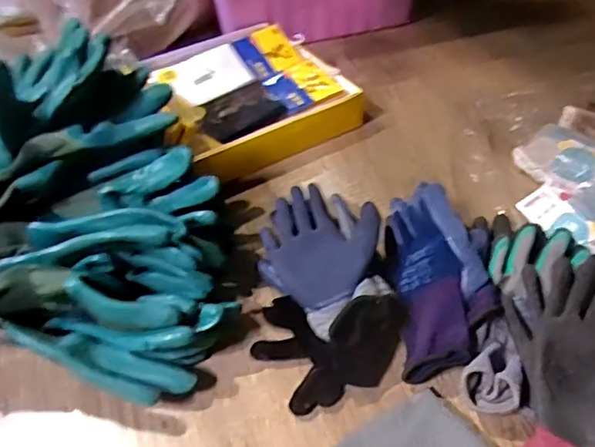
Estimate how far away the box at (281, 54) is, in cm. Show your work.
Opposite edges: (171, 138), (345, 76)
Real size ≈ 26.5 cm
Apparent size = √((345 − 171)² + (138 − 76)²) = 185 px
Focal length ≈ 570 px
Depth = focal length × real size ÷ apparent size = 570 × 26.5 ÷ 185 = 81.6 cm
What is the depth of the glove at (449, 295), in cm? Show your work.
Opposite edges: (430, 183), (454, 367)
Real size ≈ 18.7 cm
Apparent size = √((454 − 430)² + (367 − 183)²) = 186 px
Depth = focal length × real size ÷ apparent size = 570 × 18.7 ÷ 186 = 57.3 cm
